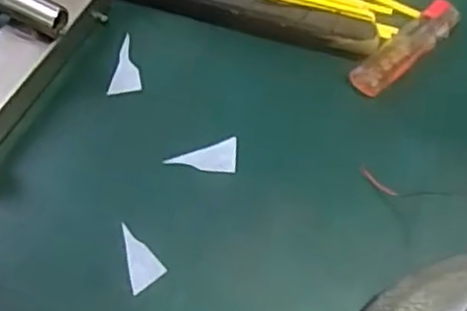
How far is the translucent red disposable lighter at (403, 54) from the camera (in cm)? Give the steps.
Opposite edges: (357, 91), (455, 7)
Actual size ≈ 8.5 cm
Apparent size = √((455 - 357)² + (91 - 7)²) = 129 px
Focal length ≈ 660 px
Depth = focal length · actual size / apparent size = 660 · 8.5 / 129 = 43.5 cm
